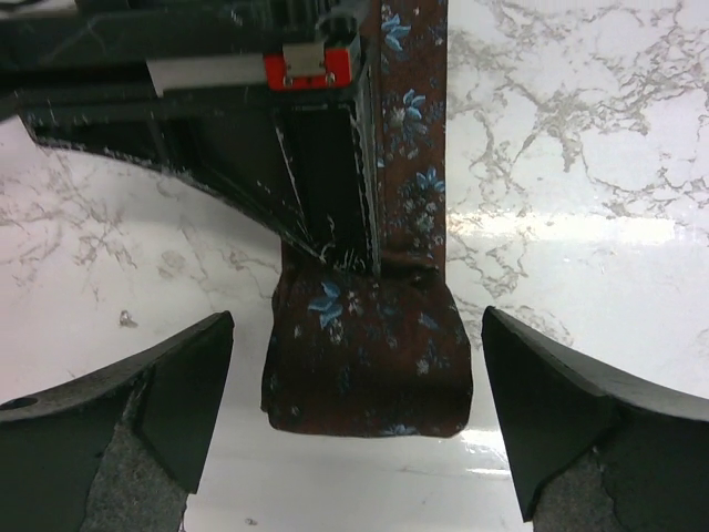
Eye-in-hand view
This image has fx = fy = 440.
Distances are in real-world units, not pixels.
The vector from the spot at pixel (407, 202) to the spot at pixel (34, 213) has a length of 17.3 centimeters.
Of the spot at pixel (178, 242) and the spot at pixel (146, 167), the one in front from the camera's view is the spot at pixel (146, 167).
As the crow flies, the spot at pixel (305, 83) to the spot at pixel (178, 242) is 11.9 centimeters.
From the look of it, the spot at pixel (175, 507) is 10.4 centimeters from the camera.
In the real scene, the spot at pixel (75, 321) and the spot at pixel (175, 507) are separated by 13.0 centimeters, point to point.
